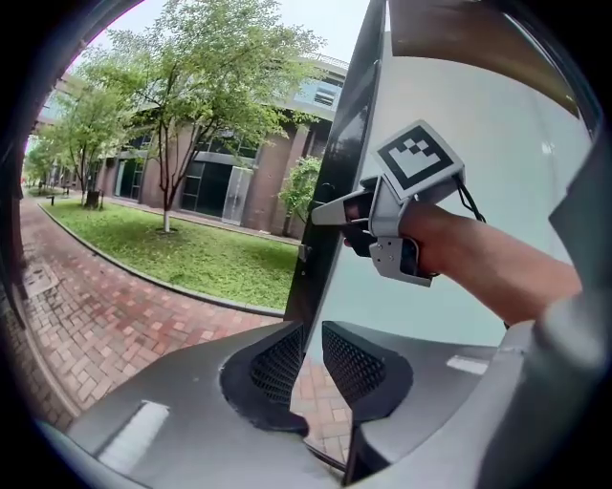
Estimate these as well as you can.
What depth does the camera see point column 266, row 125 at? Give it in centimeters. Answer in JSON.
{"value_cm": 229.5}
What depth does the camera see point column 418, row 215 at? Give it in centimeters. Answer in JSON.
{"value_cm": 10.8}
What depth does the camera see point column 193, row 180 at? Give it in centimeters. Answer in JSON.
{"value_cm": 538.9}
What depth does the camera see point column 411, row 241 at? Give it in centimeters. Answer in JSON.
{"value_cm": 11.9}
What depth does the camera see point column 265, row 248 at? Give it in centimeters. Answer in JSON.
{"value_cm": 381.3}
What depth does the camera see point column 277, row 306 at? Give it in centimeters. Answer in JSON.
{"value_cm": 166.3}
